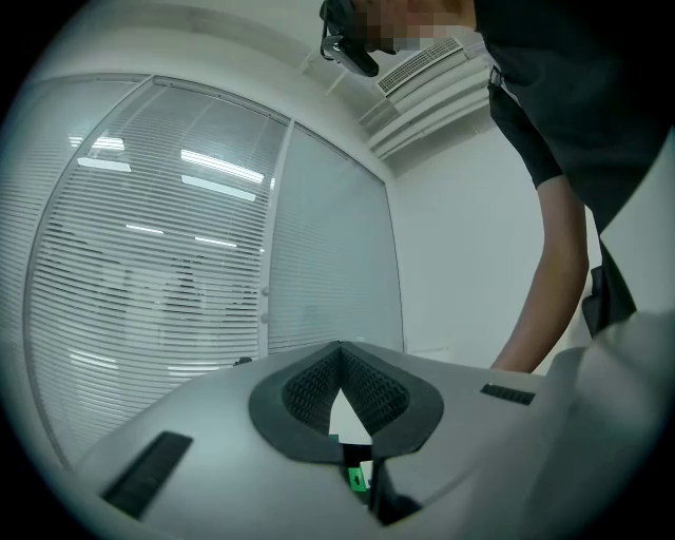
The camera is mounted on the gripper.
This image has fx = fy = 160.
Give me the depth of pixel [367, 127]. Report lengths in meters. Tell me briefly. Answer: Roughly 1.73 metres from the viewpoint.
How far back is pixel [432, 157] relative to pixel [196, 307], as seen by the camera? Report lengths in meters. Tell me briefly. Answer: 0.99 metres farther.
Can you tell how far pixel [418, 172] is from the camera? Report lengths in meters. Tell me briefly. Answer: Somewhere near 1.55 metres.
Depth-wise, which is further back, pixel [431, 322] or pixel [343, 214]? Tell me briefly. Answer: Pixel [431, 322], I'd say.
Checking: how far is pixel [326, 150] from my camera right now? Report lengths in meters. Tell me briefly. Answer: That's 1.09 metres.
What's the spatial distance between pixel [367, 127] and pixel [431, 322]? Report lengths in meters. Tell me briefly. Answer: approx 2.49 metres
